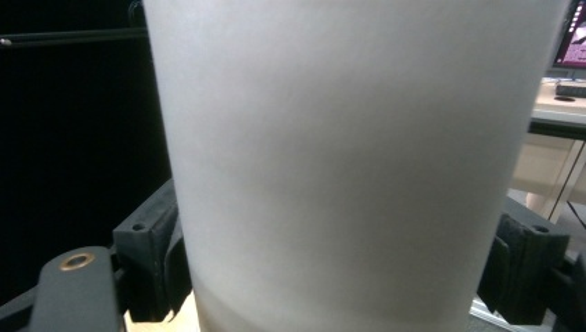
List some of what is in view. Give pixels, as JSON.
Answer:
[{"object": "cup", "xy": [346, 159]}]

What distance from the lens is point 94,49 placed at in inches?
40.74

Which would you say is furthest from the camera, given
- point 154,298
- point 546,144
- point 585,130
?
point 546,144

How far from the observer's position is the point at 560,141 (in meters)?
1.225

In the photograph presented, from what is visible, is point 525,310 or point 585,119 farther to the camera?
point 585,119

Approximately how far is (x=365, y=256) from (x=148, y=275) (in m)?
0.050

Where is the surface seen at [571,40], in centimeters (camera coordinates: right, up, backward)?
(154.1, 69.1, -165.4)

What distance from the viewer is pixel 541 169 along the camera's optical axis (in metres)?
1.308

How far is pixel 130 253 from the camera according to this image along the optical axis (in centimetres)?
6.7

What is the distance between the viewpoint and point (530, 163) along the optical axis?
131.2 cm

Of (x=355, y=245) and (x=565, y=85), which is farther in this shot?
(x=565, y=85)

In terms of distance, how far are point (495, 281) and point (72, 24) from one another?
134.4 cm

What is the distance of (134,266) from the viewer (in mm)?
68

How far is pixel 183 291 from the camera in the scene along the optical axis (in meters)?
0.074

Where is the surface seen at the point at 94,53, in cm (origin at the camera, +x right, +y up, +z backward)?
(-68.6, 39.1, -103.4)

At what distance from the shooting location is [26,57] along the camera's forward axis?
0.876 metres
